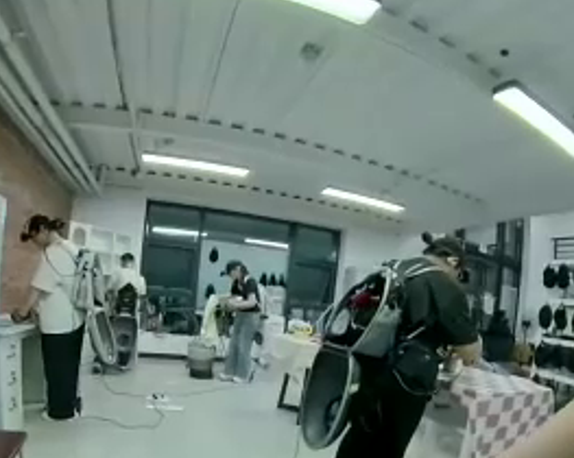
what is distance of the spot at <369, 177> to the camera
Give it in meters.
=> roughly 4.24 m
How far does the camera sit from the spot at <136, 138> (meters)?
=> roughly 3.76 m
Would you say the spot at <335, 38> is behind the spot at <193, 371>, depth-wise, from the camera's view? (yes/no)
=> no
